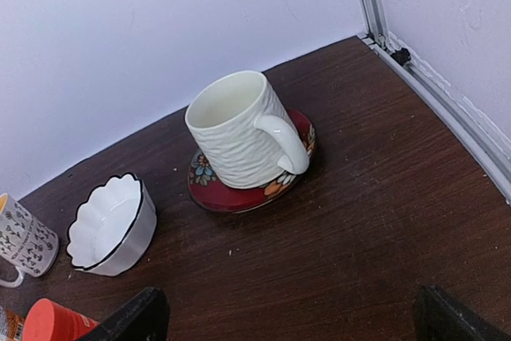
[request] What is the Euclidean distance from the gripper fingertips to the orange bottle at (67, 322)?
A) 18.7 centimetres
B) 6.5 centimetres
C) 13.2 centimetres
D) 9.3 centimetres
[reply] A
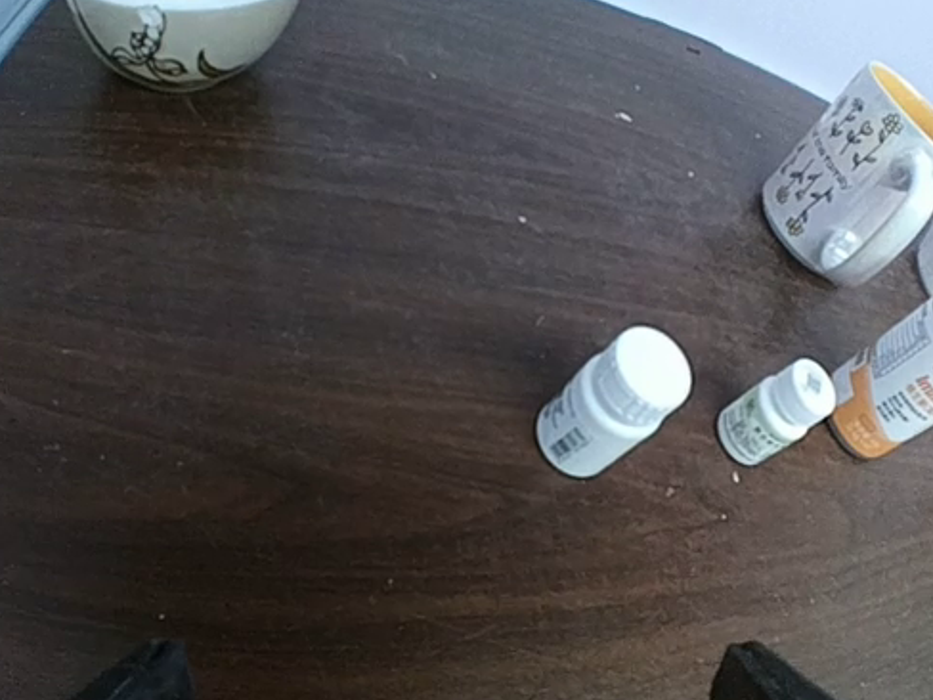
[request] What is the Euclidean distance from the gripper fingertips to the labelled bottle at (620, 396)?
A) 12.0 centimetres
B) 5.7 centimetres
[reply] A
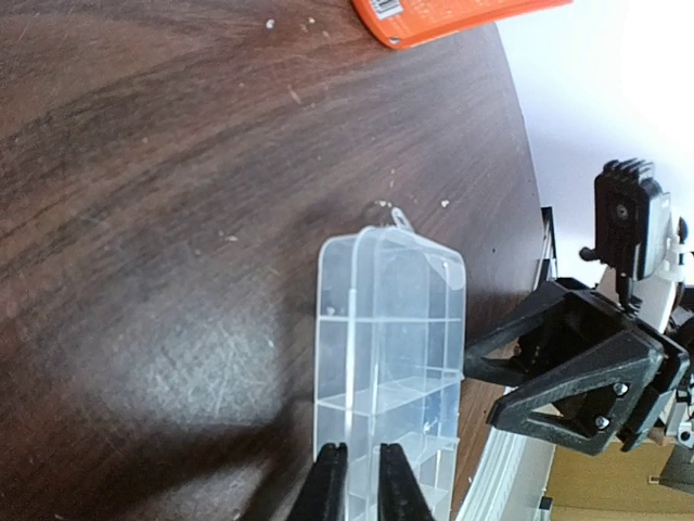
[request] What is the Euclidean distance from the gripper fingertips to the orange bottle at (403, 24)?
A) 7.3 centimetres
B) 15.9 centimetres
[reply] B
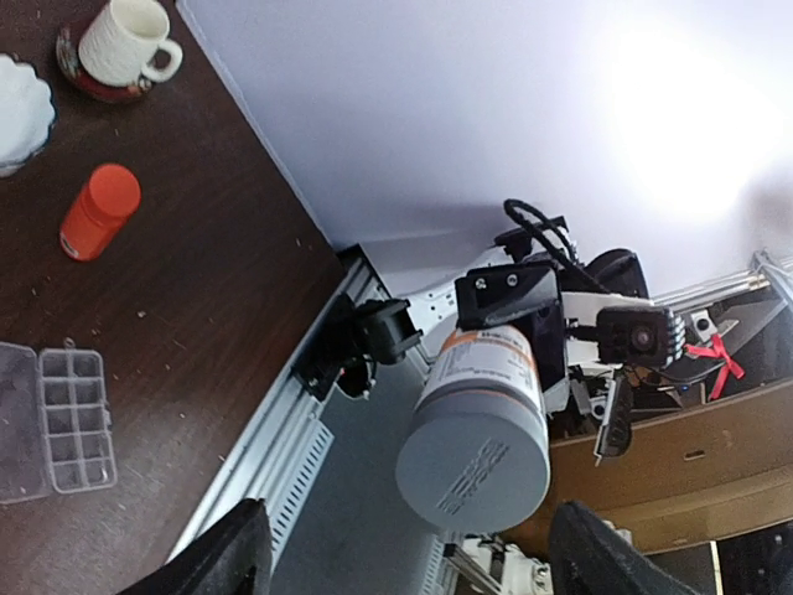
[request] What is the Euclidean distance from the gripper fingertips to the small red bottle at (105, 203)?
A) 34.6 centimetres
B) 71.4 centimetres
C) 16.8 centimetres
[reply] A
